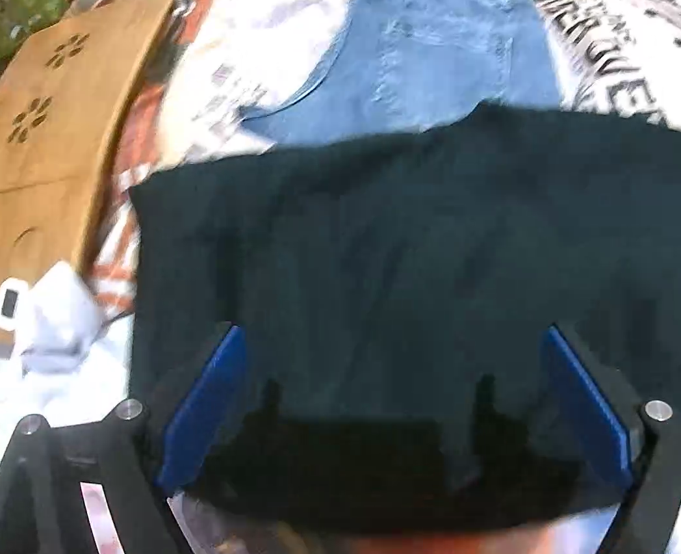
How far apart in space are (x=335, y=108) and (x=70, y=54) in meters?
0.429

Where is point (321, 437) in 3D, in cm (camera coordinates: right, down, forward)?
(-1.0, 7.5, 17.7)

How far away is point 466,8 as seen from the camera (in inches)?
12.35

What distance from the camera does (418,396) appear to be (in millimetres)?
176

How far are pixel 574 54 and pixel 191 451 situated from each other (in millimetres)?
391

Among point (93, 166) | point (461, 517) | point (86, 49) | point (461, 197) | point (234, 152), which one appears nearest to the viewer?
point (461, 517)

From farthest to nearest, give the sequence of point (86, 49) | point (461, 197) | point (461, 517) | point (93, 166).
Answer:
point (86, 49)
point (93, 166)
point (461, 197)
point (461, 517)

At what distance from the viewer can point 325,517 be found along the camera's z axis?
0.166 meters

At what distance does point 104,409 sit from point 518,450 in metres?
0.284

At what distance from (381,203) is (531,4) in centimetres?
28.9

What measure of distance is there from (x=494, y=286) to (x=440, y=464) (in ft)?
0.297

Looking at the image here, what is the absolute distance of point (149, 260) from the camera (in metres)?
0.203

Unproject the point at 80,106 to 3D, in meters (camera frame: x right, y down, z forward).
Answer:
(-0.300, -0.173, 0.351)

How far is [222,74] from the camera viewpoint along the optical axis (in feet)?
1.012

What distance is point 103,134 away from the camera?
332 millimetres

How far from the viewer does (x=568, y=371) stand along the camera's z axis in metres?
0.086

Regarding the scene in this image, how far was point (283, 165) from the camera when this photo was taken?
0.217m

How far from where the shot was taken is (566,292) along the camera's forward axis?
176 mm

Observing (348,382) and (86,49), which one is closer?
(348,382)

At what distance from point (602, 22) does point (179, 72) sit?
416 mm

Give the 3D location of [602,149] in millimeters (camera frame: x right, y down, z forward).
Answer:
(166, -77, 206)

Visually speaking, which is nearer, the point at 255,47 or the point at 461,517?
the point at 461,517

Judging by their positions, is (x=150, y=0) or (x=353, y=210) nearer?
(x=353, y=210)
